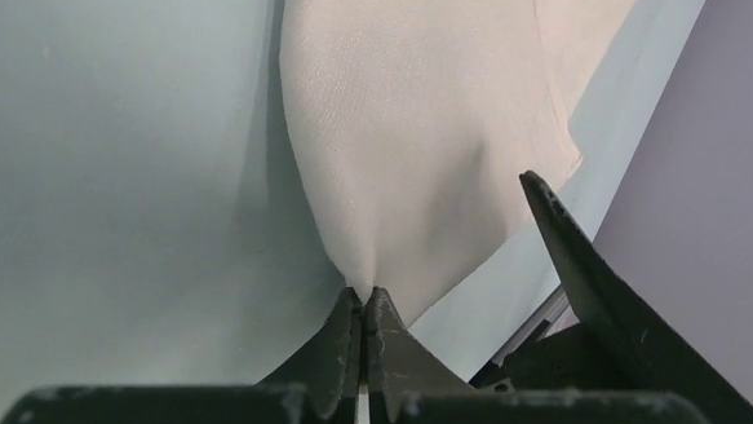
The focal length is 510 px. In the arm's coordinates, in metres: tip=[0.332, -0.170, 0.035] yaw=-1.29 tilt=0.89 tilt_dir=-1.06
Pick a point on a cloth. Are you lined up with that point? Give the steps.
Cloth: pixel (419, 119)
Spot straight below the gripper: (297, 258)
Error right in the image ≈ 0.057 m
Error up in the image ≈ 0.028 m
Image right, in the arm's axes = (cos(yaw), sin(yaw)) = (cos(-1.29), sin(-1.29)) = (0.277, -0.961)
Image up, in the arm's axes = (-sin(yaw), cos(yaw)) = (0.961, 0.277)
Move = error right · image right + error up · image up = 0.057 · (0.277, -0.961) + 0.028 · (0.961, 0.277) = (0.043, -0.047) m
Goal = tip + move = (0.332, -0.170) + (0.043, -0.047) = (0.375, -0.217) m
Length of the move = √(0.043² + (-0.047)²) = 0.064 m
Lined up (within 0.02 m)? 0.064 ≥ 0.02, so no
